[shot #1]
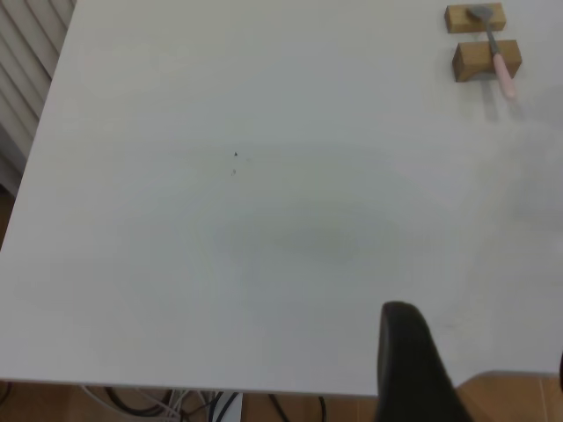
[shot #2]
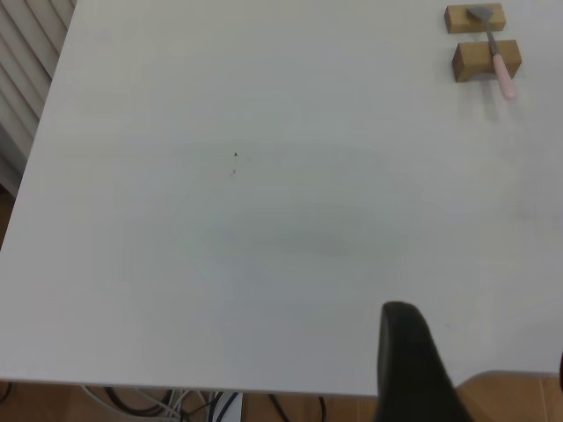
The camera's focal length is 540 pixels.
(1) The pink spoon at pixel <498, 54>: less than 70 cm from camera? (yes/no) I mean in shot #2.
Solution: Yes.
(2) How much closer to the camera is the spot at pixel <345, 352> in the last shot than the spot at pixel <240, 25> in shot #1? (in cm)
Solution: 18.0
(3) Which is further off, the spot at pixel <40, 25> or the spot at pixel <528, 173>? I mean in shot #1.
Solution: spot at pixel <40, 25>
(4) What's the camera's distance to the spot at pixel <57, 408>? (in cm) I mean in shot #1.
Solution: 129.7
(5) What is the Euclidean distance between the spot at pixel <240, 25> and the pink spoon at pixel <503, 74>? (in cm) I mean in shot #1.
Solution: 29.9
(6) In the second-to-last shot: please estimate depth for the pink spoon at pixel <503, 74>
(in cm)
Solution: 54.3
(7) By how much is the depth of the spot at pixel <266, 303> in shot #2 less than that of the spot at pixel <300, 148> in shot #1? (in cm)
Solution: 7.5
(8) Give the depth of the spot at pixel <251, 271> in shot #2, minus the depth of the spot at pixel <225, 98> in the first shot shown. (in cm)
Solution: -9.5
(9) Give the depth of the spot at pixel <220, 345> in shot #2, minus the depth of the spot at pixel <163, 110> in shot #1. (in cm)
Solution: -12.1
